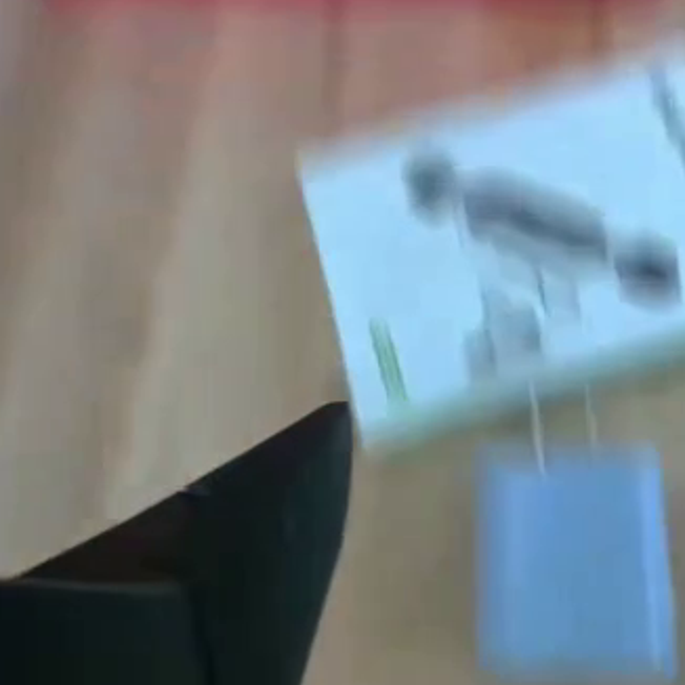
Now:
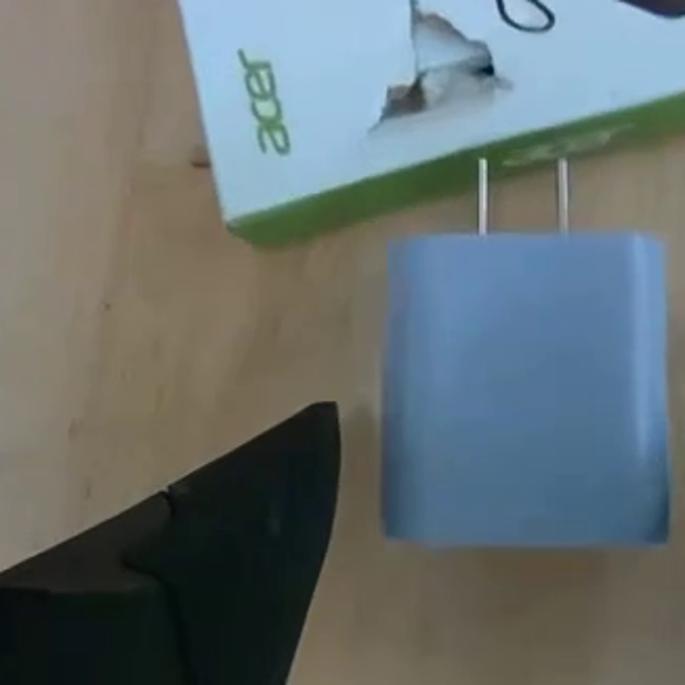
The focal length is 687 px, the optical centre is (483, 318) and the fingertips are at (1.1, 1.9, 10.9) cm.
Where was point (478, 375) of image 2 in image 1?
[540, 562]
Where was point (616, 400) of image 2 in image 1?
[633, 580]
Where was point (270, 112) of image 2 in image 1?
[390, 361]
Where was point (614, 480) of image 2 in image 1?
[635, 628]
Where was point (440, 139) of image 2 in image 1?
[506, 379]
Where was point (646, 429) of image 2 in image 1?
[654, 596]
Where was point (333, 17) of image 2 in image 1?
[430, 296]
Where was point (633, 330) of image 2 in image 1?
[642, 531]
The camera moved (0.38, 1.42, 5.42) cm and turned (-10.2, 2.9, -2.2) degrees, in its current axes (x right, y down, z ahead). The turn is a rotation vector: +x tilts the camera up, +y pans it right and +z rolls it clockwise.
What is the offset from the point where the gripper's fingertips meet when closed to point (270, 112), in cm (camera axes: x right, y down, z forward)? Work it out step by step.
Same point in image 1: (390, 361)
Lens distortion: small
With the camera's turn undone = (390, 361) rotated by (10.2, -2.9, 2.2) degrees = (354, 234)
Parallax in y = 234 − 112 = 122 px
Pixels from centre = 234 − 318 = -84 px
Depth = (focal length × move down − pixels from centre × move ahead) / parallax = (687 × 1.42 − (-84) × 5.42) / 122 = (975.54 − (-455.28)) / 122 = 1430.82 / 122 = 11.7 cm
Right of the camera = (x − centre x) × depth / focal length = (270 − 483) × 11.7 / 687 = -3.6 cm
Down from the camera = (y − centre y) × depth / focal length = (112 − 318) × 11.7 / 687 = -3.5 cm
Offset = (right, down, depth) − fingertips = (-3.6, -3.5, 11.7) − (1.1, 1.9, 10.9) = (-4.7, -5.4, 0.8) cm
Is that point where the fingertips would close? no
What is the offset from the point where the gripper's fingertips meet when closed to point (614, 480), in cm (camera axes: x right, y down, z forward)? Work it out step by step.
Same point in image 1: (635, 628)
Lens distortion: small
With the camera's turn undone = (635, 628) rotated by (10.2, -2.9, 2.2) degrees = (582, 493)
Parallax in x = 582 − 614 = -32 px
Pixels from centre = 582 − 483 = 99 px
Depth = (focal length × move right − pixels from centre × move ahead) / parallax = (687 × 0.38 − 99 × 5.42) / (-32) = (261.06 − 536.58) / (-32) = -275.52 / (-32) = 8.6 cm
Right of the camera = (x − centre x) × depth / focal length = (614 − 483) × 8.6 / 687 = 1.6 cm
Down from the camera = (y − centre y) × depth / focal length = (480 − 318) × 8.6 / 687 = 2.0 cm
Offset = (right, down, depth) − fingertips = (1.6, 2.0, 8.6) − (1.1, 1.9, 10.9) = (0.5, 0.1, -2.3) cm
Is that point where the fingertips would close? yes
